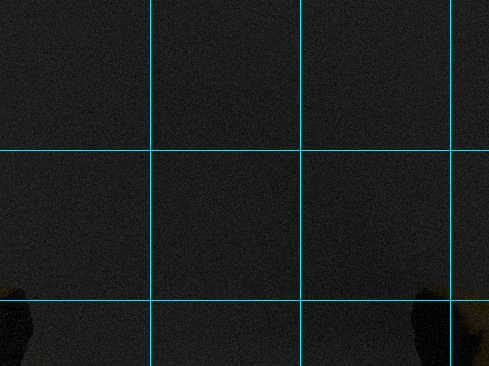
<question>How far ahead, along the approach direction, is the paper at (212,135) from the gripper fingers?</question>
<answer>0.7 inches</answer>
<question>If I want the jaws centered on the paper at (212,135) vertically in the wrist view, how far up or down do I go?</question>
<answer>Up: 1.4 inches</answer>
